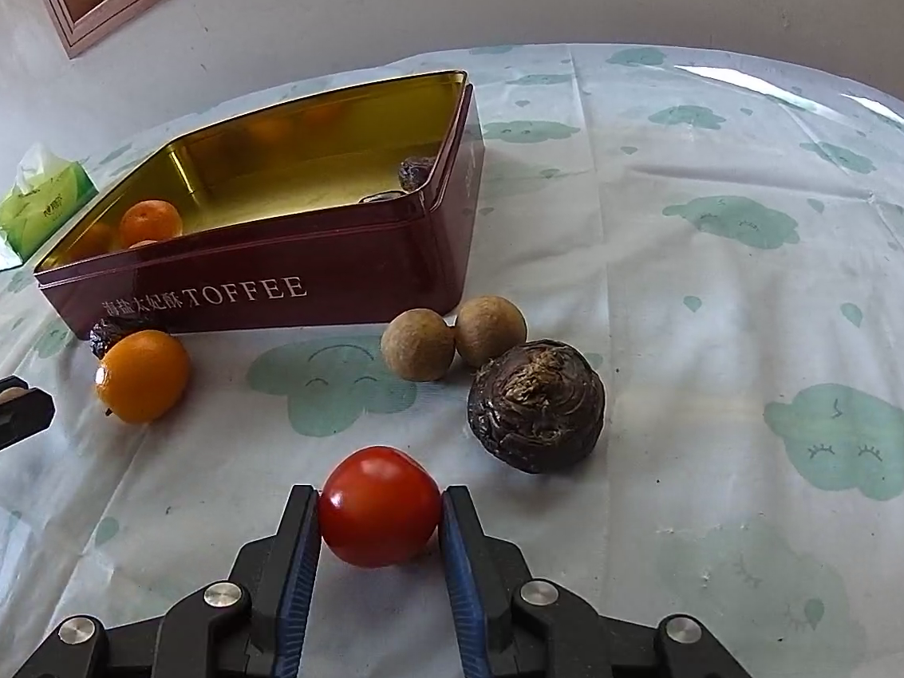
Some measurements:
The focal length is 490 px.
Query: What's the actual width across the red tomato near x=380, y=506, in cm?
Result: About 2.9 cm.
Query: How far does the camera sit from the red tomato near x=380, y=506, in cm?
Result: About 10.6 cm.
